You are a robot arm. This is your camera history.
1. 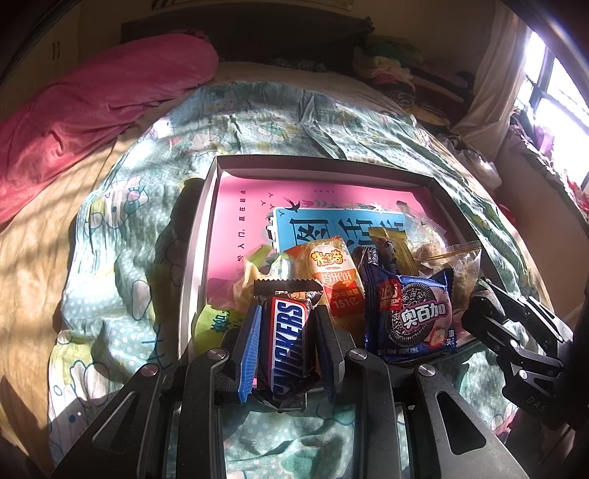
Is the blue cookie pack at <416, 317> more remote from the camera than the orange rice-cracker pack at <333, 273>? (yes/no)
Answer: no
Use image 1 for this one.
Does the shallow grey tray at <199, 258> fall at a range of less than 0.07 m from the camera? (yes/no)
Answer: no
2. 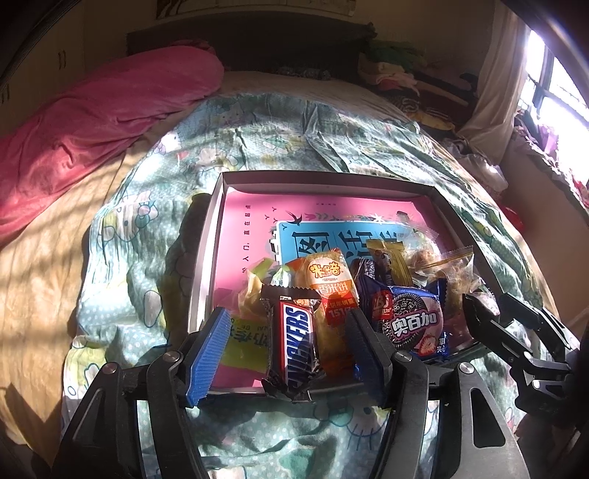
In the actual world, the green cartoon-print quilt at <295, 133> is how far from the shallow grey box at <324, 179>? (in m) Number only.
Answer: 0.214
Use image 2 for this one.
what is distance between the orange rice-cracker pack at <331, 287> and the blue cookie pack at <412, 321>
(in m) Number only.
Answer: 0.064
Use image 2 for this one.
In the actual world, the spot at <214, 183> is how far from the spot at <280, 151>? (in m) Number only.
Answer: 0.148
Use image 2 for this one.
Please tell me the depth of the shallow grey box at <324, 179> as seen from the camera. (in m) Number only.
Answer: 0.272
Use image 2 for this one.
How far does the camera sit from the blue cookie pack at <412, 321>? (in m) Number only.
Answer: 0.126
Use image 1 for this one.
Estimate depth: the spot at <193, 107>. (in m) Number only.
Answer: 0.397
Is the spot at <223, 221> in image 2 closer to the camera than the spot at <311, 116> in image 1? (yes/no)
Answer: yes
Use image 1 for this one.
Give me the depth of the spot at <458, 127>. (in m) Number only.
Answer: 1.150
